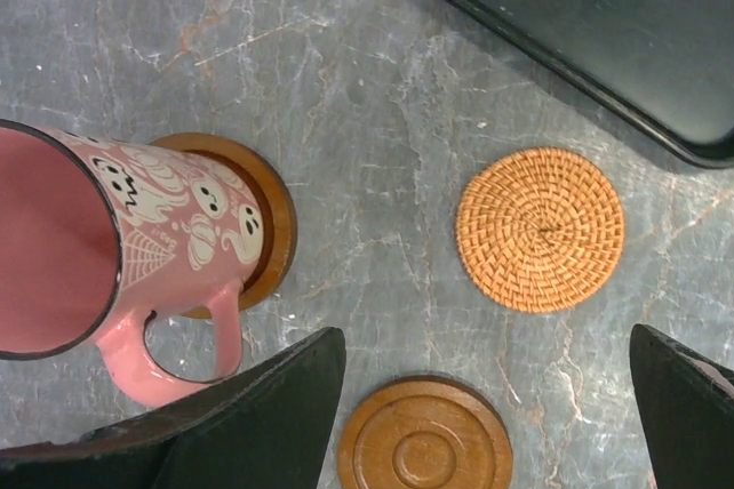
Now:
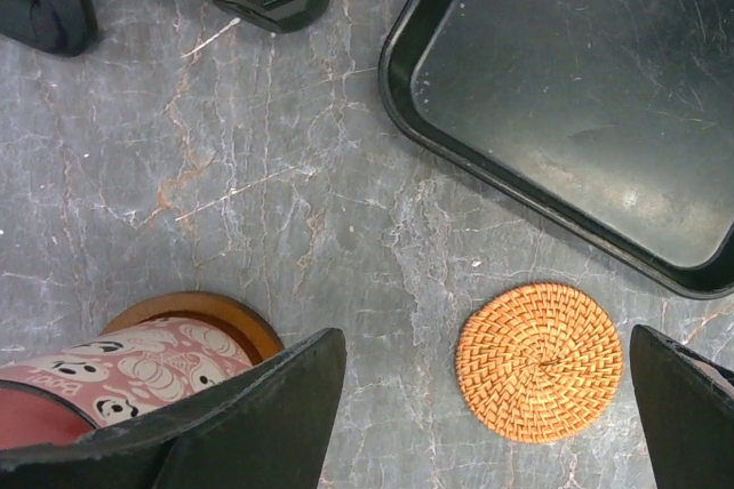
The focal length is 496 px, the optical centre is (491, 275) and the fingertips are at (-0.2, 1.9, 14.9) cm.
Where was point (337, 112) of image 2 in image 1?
out of view
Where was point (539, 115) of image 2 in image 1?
out of view
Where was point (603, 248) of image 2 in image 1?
[615, 110]
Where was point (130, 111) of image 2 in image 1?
out of view
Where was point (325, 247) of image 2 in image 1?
[334, 99]
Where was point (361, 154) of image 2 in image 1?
[374, 7]
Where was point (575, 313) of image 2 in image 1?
[578, 180]
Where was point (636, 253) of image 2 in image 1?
[648, 120]
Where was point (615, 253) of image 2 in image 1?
[628, 115]
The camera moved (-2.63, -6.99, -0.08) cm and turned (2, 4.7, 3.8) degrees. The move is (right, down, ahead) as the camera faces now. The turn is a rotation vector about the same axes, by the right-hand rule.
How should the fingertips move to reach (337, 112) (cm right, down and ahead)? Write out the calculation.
In image 1: out of view, so can't triangulate
Estimated depth: about 27.8 cm
Right of the camera = (x - centre x) * depth / focal length = (337 - 491) * 27.8 / 496 = -8.6 cm
Down from the camera = (y - centre y) * depth / focal length = (112 - 275) * 27.8 / 496 = -9.1 cm
Offset = (right, down, depth) - fingertips = (-8.6, -9.1, 27.8) - (-0.2, 1.9, 14.9) = (-8.4, -11.0, 12.9) cm
If I closed now, would that point be between the fingertips? no
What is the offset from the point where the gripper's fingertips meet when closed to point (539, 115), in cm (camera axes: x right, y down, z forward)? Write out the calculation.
In image 1: out of view, so can't triangulate
Estimated depth: about 28.6 cm
Right of the camera = (x - centre x) * depth / focal length = (539 - 491) * 28.6 / 496 = 2.8 cm
Down from the camera = (y - centre y) * depth / focal length = (115 - 275) * 28.6 / 496 = -9.2 cm
Offset = (right, down, depth) - fingertips = (2.8, -9.2, 28.6) - (-0.2, 1.9, 14.9) = (3.0, -11.1, 13.7) cm
If I closed now, would that point be between the fingertips? no
